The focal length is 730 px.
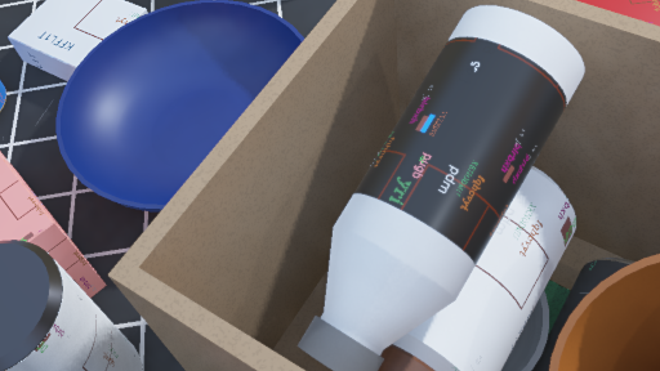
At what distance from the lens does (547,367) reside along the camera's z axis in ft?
1.155

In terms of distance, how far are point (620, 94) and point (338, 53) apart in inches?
4.98

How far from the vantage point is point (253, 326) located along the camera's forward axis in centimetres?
37.9

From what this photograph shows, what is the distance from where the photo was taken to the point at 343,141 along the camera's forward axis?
14.93 inches

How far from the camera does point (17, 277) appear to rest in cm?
32.2

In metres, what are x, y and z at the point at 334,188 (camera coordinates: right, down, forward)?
(0.002, 0.002, 0.396)

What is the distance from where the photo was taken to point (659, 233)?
38.9cm

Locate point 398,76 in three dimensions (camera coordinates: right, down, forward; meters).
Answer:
(0.038, -0.061, 0.408)

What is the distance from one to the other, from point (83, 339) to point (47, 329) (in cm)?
3.1

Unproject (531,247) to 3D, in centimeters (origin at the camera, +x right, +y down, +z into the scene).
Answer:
(8.6, 2.6, 31.5)

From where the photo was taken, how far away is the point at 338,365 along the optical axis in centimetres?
26.0

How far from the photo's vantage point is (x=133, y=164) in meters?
0.495

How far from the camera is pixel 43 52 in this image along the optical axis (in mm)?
534

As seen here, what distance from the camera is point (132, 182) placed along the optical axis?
1.577 ft
